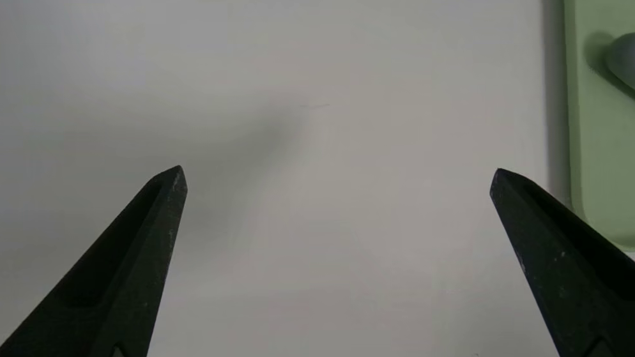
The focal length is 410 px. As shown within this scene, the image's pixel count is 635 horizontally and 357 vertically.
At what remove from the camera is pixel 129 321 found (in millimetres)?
79

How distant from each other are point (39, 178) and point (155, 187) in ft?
0.428

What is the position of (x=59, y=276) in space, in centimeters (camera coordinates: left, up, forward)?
(12.9, -4.9, 20.0)

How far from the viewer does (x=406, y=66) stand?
0.743 feet

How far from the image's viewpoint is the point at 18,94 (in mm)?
197

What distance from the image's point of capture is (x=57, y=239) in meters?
0.199

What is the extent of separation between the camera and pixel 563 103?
0.239 metres

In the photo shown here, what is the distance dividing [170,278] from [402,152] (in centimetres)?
13.9

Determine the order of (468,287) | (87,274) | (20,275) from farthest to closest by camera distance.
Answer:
1. (468,287)
2. (20,275)
3. (87,274)

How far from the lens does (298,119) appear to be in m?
0.218

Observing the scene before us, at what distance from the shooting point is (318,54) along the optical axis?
0.219m

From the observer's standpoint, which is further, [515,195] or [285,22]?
[285,22]

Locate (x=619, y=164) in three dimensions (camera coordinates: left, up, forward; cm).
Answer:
(-17.6, 0.8, 24.2)

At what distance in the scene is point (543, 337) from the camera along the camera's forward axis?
0.238 m

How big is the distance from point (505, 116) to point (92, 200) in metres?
0.226

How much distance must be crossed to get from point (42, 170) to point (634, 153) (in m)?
0.324

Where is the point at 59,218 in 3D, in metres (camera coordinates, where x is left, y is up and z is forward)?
(0.128, -0.020, 0.200)

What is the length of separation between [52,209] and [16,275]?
0.037 meters

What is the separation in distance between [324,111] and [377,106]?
0.029 metres

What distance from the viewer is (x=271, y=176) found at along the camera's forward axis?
0.215 meters

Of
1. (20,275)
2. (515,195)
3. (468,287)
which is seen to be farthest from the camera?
(468,287)

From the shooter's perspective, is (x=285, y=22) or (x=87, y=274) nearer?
(x=87, y=274)

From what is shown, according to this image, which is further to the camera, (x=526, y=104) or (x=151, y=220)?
(x=526, y=104)
